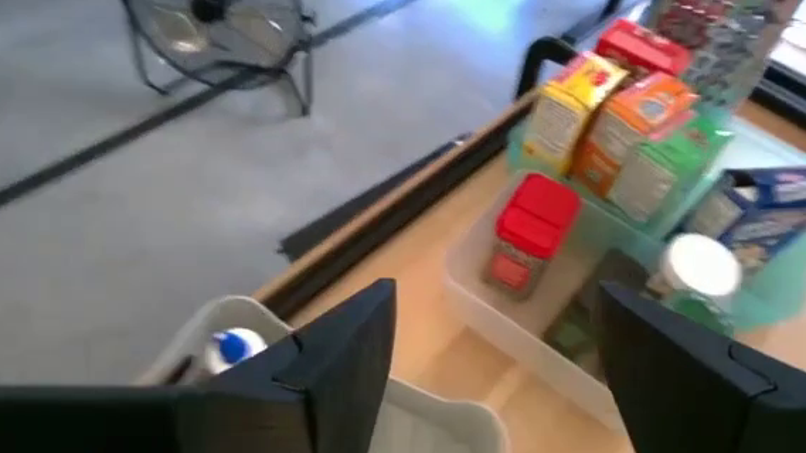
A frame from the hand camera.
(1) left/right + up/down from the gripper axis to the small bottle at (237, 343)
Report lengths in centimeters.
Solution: In the gripper frame, pointing the fingers straight at the small bottle at (237, 343) calls for a shift of 12.2 centimeters to the left and 8.7 centimeters down.
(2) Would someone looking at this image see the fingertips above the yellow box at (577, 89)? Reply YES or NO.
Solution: NO.
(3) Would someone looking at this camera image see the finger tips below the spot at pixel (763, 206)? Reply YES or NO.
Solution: YES.
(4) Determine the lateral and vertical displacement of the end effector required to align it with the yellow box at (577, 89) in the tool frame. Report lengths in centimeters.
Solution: Aligning the claw with the yellow box at (577, 89) in the end effector's frame takes 8.5 centimeters to the right and 3.0 centimeters up.
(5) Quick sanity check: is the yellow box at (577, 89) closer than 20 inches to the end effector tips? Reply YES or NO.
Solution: YES
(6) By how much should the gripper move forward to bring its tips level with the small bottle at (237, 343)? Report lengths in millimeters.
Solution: That'd be 105 millimeters.
